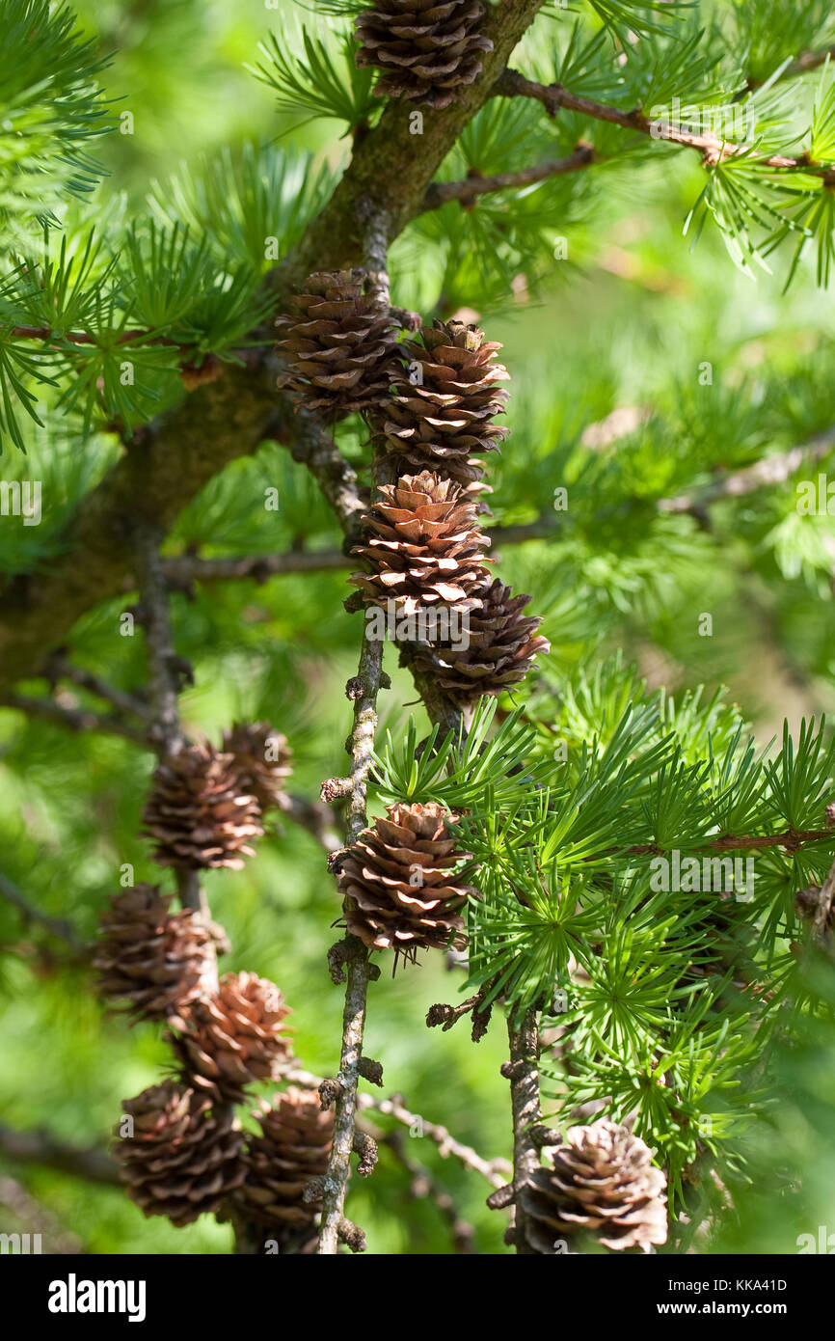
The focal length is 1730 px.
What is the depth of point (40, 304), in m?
0.374
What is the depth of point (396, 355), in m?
0.365
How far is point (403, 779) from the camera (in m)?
0.340
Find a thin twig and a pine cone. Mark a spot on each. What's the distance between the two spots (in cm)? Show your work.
Thin twig: pixel (351, 951), depth ≈ 32.9 cm
Pine cone: pixel (444, 402), depth ≈ 34.9 cm
Gap in the image plane ≈ 10.9 cm
Depth gap = 34.9 - 32.9 = 2.0 cm
Straight-line distance = √(gap in the image plane² + depth gap²) = √(10.9² + 2.0²) = 11.1 cm
